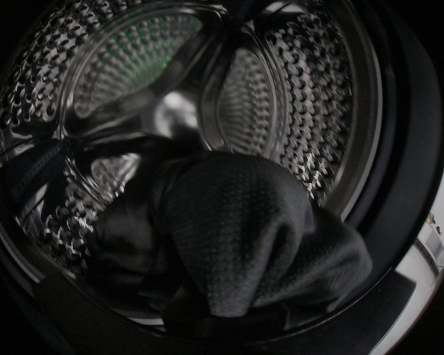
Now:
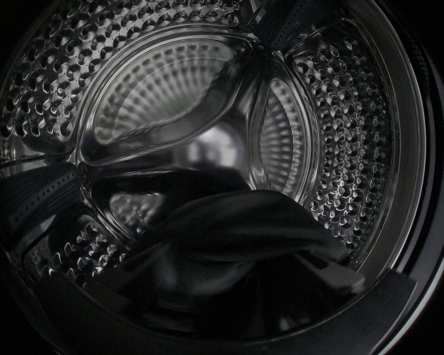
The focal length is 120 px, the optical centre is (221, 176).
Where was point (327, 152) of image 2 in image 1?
[294, 122]
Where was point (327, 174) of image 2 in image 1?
[292, 143]
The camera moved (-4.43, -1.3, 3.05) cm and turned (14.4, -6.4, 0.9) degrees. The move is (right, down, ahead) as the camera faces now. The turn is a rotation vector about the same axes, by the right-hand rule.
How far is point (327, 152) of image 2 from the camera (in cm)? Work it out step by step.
Match in image 1: (294, 122)
Lens distortion: too large to triangulate
Depth by eye ~ 21.4 cm
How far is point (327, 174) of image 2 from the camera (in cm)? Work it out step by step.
Match in image 1: (292, 143)
Lens distortion: too large to triangulate
Depth by eye ~ 21.4 cm
